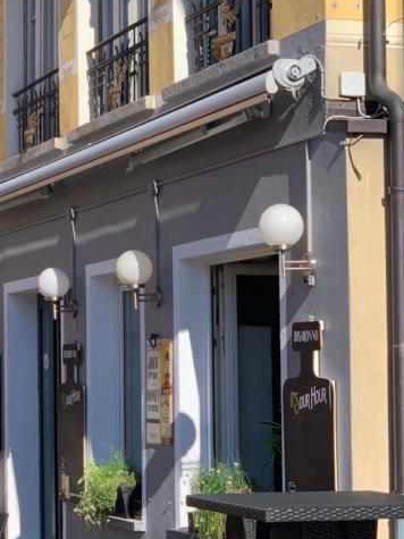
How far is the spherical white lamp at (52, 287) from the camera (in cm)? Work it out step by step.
Opposite edges: (54, 267), (54, 302)
True span ~ 25.6 cm
Apparent span = 302 - 267 = 35 px
Focal length ~ 1580 px
Depth = focal length * true span / apparent span = 1580 * 25.6 / 35 = 1155.7 cm
